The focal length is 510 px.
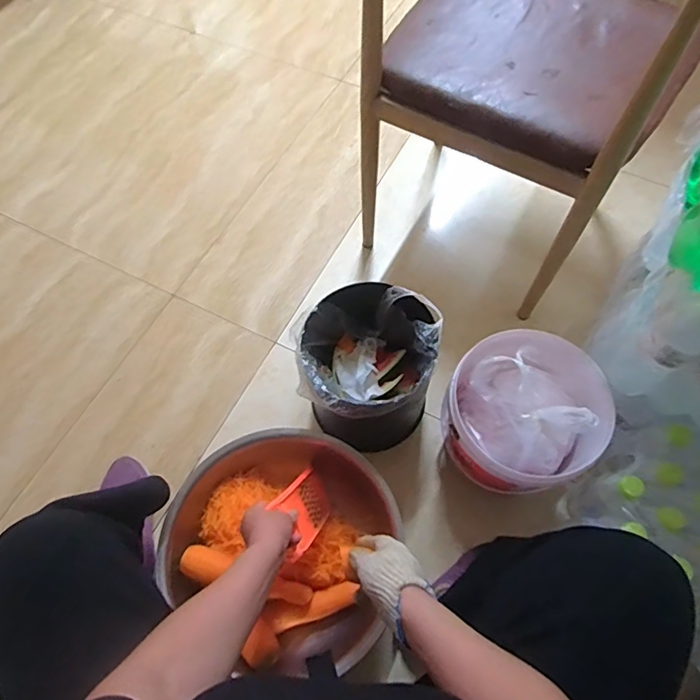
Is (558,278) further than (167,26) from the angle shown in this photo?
No

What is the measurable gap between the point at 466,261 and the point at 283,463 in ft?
2.01

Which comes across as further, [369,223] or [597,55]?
[369,223]

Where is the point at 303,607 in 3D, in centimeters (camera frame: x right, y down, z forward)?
(-7.4, 40.6, 79.8)

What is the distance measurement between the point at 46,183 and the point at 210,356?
0.67m

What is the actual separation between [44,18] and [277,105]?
2.729 ft

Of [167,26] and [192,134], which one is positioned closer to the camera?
[192,134]

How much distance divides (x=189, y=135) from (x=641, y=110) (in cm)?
109.7

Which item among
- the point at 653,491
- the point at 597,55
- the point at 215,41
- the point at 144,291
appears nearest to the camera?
the point at 653,491

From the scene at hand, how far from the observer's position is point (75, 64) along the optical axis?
1464 mm

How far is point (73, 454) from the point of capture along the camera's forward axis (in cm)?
97.5

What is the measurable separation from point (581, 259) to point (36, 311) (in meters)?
1.23

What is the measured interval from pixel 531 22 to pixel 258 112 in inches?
30.78

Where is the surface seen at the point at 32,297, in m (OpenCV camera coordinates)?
(-0.706, -0.117, 1.127)

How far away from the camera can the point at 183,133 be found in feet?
4.38

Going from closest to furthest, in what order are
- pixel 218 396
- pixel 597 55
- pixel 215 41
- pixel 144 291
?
pixel 597 55 < pixel 218 396 < pixel 144 291 < pixel 215 41

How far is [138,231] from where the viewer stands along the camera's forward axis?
1.20 meters

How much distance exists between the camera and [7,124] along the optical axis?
1365 mm

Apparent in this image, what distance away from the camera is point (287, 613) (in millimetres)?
797

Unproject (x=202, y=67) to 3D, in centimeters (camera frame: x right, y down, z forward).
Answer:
(-42.7, -81.6, 146.5)

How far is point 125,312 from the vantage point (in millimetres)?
1103

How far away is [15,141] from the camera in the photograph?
1.33 m

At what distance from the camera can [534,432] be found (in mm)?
769
